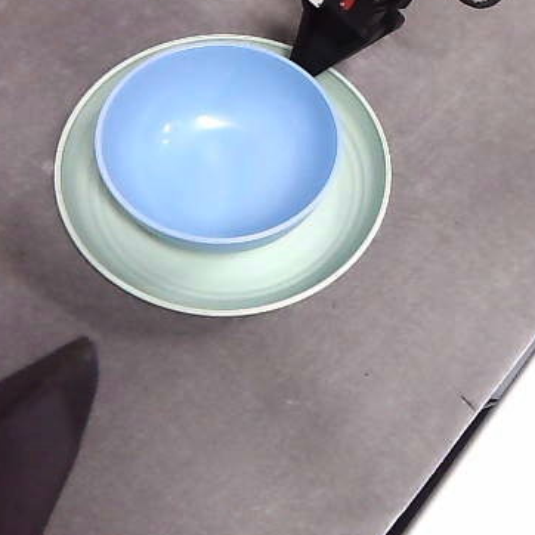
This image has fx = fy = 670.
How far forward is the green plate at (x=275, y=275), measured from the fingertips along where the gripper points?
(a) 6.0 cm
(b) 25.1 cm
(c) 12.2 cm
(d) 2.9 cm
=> b
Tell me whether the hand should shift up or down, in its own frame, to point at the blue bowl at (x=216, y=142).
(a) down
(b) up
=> a
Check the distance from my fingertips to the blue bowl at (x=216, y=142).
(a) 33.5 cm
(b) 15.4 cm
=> a
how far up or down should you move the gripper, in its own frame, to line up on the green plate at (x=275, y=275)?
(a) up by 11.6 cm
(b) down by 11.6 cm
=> b
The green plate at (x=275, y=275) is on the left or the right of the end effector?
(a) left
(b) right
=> a
